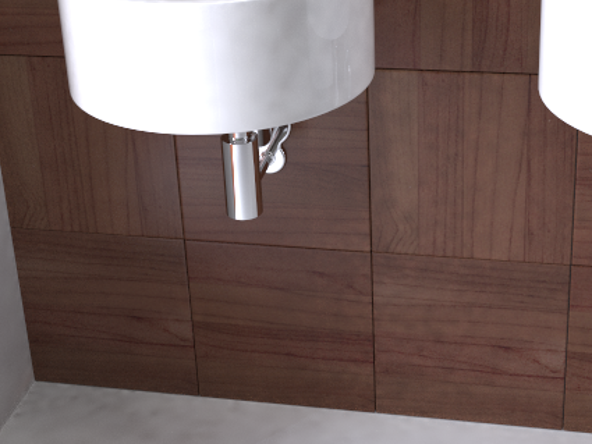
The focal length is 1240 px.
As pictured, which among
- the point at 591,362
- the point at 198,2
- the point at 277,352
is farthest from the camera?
the point at 277,352

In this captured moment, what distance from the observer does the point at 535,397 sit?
206 centimetres

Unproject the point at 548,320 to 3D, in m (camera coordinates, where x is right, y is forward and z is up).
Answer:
(0.40, 1.99, -0.16)

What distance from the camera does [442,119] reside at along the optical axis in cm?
186

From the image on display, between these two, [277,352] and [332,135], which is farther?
[277,352]

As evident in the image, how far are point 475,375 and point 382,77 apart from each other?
0.54m

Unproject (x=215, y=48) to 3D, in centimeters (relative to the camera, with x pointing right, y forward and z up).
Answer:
(-9, 144, 20)

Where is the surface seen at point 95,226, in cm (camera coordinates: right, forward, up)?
(-34, 210, -1)

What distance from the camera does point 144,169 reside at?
202 centimetres

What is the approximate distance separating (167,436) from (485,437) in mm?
534

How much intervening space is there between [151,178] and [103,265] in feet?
0.65

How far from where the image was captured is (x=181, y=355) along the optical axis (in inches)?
86.0

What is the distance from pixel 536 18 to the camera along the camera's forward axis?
1757mm

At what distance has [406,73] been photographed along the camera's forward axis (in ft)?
6.04

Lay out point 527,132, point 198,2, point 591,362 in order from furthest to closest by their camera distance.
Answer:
point 591,362, point 527,132, point 198,2

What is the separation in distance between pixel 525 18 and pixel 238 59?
51 centimetres

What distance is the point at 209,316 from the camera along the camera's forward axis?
213cm

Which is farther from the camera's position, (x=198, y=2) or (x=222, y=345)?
(x=222, y=345)

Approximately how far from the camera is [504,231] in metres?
1.93

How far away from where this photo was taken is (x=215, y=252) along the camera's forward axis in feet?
6.78

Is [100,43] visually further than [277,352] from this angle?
No

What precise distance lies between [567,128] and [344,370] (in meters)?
0.59

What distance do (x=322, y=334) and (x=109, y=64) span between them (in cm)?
76
